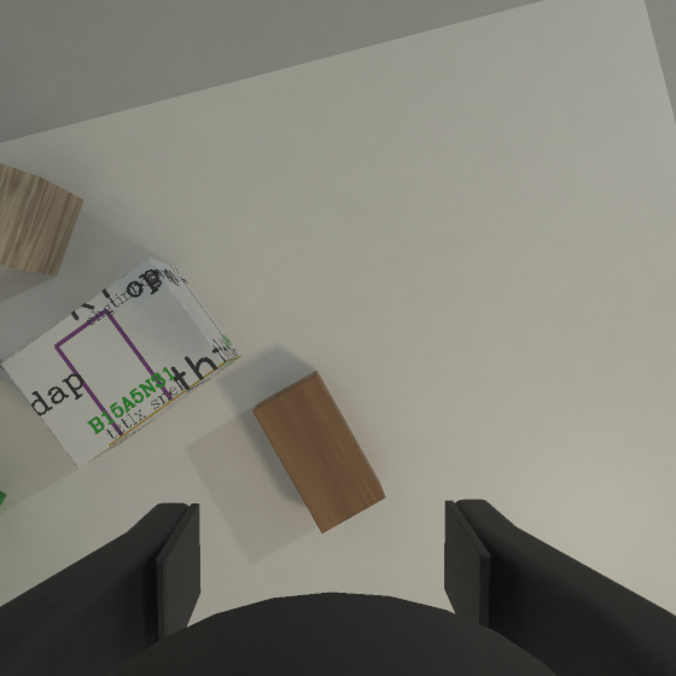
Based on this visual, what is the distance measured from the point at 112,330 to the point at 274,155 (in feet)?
0.381

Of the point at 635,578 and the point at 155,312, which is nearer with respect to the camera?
the point at 155,312

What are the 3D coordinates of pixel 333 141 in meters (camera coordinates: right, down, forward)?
(-0.002, -0.096, 0.291)

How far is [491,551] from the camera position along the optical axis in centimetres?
12.2

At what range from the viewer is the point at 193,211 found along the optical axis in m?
0.290

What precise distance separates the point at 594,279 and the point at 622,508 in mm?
116

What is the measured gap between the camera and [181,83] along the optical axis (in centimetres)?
28.9

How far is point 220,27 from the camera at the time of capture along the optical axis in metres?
0.289

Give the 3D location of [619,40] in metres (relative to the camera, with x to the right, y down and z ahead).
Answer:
(0.140, -0.147, 0.294)

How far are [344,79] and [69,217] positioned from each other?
148 mm

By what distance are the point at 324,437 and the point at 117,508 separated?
0.368 feet

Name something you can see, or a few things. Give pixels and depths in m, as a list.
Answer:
- box [121,360]: 0.242 m
- block [319,452]: 0.266 m

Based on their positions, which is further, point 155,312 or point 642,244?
point 642,244

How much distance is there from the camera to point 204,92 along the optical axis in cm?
28.9

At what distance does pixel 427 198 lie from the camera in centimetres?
29.3

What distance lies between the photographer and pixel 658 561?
11.79 inches

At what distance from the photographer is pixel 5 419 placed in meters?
0.289
